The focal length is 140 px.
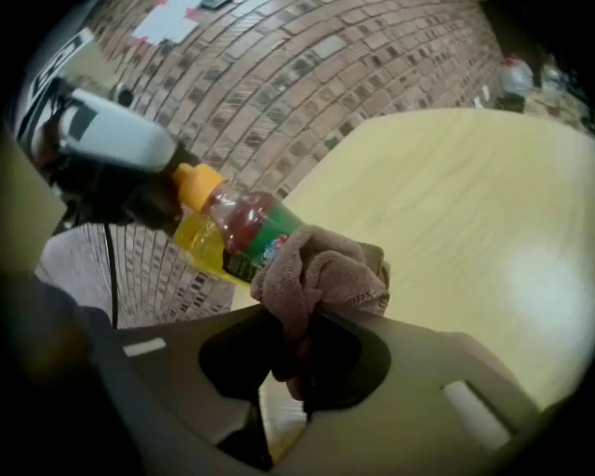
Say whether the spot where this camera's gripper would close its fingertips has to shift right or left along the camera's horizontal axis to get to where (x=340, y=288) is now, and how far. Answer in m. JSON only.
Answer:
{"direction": "right", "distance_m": 0.035}

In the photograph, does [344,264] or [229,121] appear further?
[229,121]

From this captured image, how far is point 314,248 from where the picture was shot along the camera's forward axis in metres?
0.09

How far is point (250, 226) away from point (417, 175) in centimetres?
18.1

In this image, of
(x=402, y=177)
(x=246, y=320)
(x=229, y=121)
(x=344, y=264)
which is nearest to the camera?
(x=246, y=320)

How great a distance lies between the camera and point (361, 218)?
0.526ft

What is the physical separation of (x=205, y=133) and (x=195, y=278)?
663 mm

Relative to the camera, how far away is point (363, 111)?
0.34 meters

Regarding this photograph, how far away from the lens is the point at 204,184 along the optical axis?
0.262 ft

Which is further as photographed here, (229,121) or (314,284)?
(229,121)

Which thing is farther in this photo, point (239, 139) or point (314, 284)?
point (239, 139)

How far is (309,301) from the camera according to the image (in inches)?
3.14

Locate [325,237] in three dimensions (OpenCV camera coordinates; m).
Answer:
(0.019, 0.003, 0.093)

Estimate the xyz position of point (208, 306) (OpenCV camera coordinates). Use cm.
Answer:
(-57.5, 47.1, 75.8)

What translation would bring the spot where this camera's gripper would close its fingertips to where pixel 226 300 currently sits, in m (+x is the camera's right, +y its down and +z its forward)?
(-0.422, 0.351, 0.636)

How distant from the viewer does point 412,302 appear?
3.00 inches

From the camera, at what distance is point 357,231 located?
0.506ft

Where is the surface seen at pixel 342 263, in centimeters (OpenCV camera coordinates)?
(3.0, 2.0, 9.1)

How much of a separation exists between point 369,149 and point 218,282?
808 millimetres

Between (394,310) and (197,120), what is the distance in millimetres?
580

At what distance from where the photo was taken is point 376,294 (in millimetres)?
93

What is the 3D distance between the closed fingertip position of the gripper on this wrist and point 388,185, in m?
0.17

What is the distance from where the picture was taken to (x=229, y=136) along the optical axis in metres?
0.34

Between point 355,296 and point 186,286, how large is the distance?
0.91 meters

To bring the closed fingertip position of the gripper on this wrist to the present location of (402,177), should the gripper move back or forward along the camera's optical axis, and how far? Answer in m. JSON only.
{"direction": "forward", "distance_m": 0.035}

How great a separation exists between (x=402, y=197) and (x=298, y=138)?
36.9 cm

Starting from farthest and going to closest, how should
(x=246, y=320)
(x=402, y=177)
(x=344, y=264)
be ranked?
(x=402, y=177) > (x=344, y=264) > (x=246, y=320)
